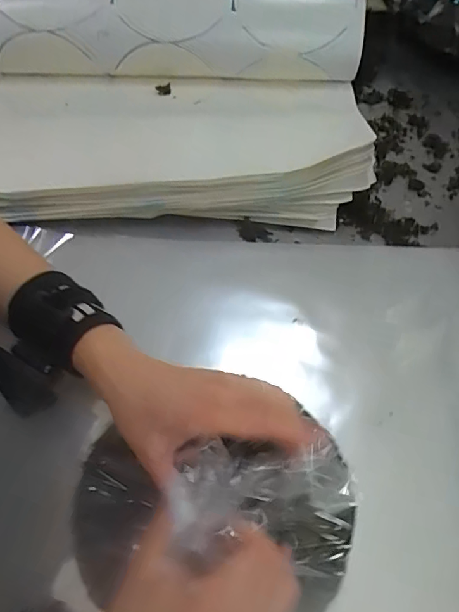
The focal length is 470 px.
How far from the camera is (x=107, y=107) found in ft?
1.871

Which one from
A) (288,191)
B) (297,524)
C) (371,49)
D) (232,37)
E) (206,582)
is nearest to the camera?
(206,582)

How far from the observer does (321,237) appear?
48.8cm

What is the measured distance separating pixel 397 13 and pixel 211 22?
0.252m

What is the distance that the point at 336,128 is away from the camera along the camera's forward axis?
51.8cm

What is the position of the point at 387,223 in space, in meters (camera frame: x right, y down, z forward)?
(0.166, -0.086, 0.494)

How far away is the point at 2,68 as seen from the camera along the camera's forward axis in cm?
57.1

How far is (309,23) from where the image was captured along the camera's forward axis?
548 millimetres

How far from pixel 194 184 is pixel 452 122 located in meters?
0.330

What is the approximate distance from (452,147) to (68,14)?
0.462 meters

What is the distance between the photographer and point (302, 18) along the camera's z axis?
55.3cm

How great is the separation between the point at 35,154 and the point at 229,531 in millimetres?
502

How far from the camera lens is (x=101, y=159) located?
587 millimetres

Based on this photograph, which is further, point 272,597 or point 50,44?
point 50,44

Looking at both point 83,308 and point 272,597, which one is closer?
point 272,597

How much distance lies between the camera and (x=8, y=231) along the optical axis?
0.401m

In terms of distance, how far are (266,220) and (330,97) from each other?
178 millimetres

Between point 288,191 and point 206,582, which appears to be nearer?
point 206,582

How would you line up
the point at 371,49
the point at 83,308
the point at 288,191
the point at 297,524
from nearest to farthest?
the point at 297,524 → the point at 83,308 → the point at 288,191 → the point at 371,49

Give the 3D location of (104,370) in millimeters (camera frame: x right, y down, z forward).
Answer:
(-90, 47, 339)

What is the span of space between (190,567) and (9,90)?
56.6 cm

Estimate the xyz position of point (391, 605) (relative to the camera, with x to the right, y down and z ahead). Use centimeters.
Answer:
(12.5, 23.1, 34.8)

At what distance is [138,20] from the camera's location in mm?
544
